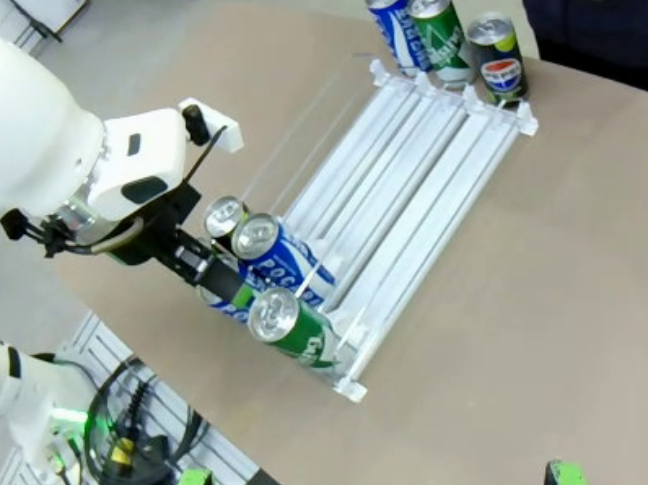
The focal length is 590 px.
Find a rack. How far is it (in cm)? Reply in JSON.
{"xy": [385, 200], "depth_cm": 69.1}
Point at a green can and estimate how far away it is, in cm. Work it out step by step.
Position in the image: (284, 323)
Endpoints: (284, 352), (309, 306)
Apparent span = √((309 − 284)² + (352 − 306)²) = 52 px
Physical span ≈ 4.7 cm
Distance = focal length × physical span / apparent span = 590 × 4.7 / 52 = 53.3 cm
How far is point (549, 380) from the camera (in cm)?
55.4
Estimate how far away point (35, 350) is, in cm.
216.9
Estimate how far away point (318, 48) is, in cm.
85.4
